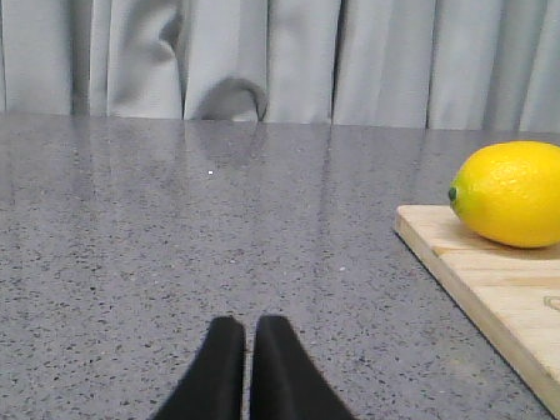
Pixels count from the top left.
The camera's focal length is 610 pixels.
Point to a lemon. Don't guess: give 'skip' if it isn't shown.
(x=525, y=193)
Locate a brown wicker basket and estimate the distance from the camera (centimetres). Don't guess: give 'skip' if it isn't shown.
skip
